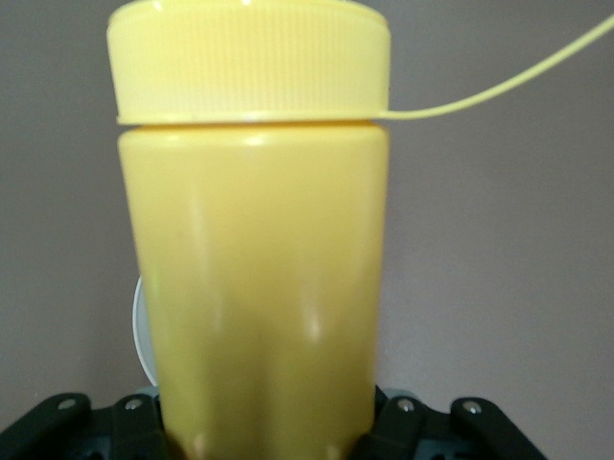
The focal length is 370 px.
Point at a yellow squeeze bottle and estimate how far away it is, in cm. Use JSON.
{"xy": [254, 160], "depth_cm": 6.7}
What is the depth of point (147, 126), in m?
0.074
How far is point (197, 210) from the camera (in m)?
0.070
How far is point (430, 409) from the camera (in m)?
0.108
